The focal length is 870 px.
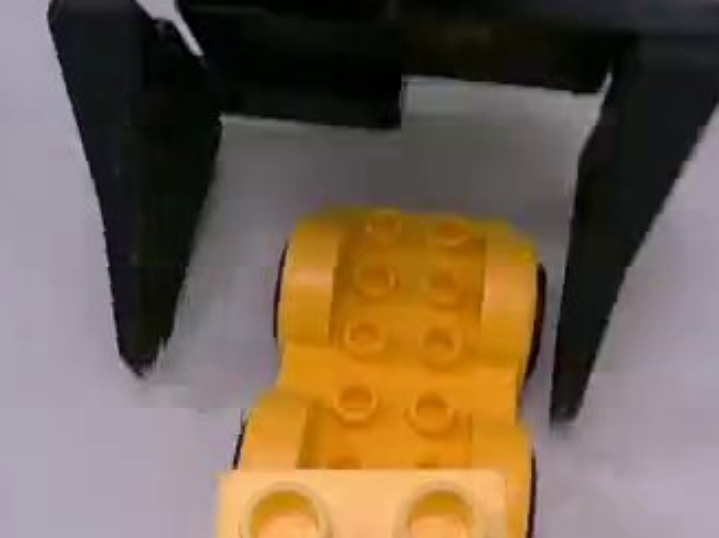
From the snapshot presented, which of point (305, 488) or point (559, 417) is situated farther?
point (559, 417)

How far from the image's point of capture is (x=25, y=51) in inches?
11.17

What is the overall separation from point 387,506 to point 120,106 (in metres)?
0.120

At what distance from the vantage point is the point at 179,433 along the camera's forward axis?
0.199 metres

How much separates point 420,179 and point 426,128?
0.068 feet

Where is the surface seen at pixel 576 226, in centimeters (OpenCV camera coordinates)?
(4.6, -0.9, 18.5)

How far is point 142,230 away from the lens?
7.47 inches

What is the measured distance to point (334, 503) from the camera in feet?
0.306

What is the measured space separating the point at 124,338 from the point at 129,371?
0.061 ft

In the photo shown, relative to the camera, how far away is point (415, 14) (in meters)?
0.177

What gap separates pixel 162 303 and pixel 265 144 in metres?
0.072

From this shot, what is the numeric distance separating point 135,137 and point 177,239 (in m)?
0.033

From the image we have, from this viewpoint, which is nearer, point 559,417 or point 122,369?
point 559,417

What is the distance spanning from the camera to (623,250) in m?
0.175

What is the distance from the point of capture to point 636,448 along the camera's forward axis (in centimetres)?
19.6

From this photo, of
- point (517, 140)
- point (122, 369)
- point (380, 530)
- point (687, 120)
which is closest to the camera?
point (380, 530)

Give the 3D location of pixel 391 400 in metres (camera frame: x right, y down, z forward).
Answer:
(0.007, 0.027, 0.178)

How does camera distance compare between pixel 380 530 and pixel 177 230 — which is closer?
pixel 380 530

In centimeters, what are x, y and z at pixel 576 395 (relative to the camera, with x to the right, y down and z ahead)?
(4.6, 2.7, 18.3)

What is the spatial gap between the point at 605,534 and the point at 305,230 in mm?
94

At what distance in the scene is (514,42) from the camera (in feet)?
0.596

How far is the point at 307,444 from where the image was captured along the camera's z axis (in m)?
0.165

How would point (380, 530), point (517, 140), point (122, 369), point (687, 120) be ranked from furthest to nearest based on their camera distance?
1. point (517, 140)
2. point (122, 369)
3. point (687, 120)
4. point (380, 530)
